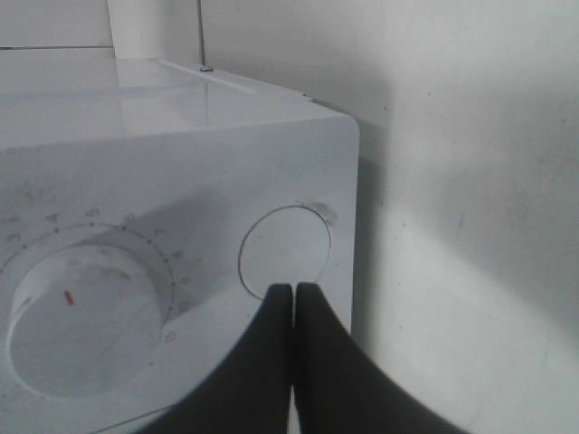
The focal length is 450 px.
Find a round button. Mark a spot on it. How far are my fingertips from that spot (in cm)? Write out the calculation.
Where the fingertips would meet: pixel (290, 316), depth ≈ 12.0 cm
Round button: pixel (285, 245), depth ≈ 15.7 cm
Ahead = object depth - fingertip depth = 15.7 - 12.0 = 3.7 cm
Right of the fingertips ≈ -0.2 cm
Down from the fingertips ≈ -1.5 cm
Total distance = sqrt(ahead^2 + right^2 + down^2) = sqrt(3.7^2 + (-0.2)^2 + (-1.5)^2) = 4.0 cm
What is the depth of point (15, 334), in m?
0.112
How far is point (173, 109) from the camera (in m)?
0.164
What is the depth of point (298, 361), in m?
0.099
